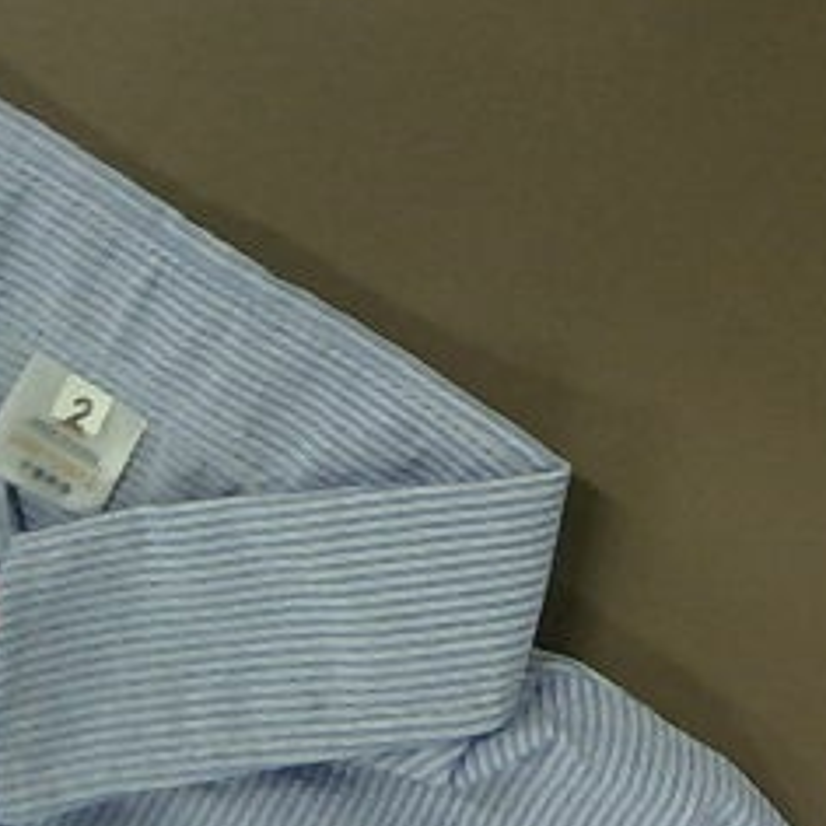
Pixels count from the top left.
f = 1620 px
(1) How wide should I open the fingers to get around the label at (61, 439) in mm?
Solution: 26
